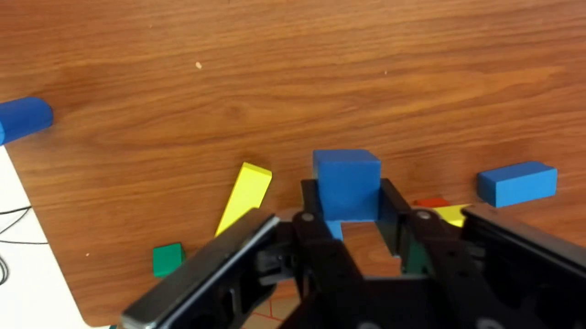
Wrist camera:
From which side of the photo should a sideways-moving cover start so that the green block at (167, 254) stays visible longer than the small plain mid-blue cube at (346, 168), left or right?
right
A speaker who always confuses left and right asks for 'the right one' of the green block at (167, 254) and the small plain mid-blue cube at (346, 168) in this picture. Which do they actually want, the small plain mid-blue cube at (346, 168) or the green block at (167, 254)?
the green block
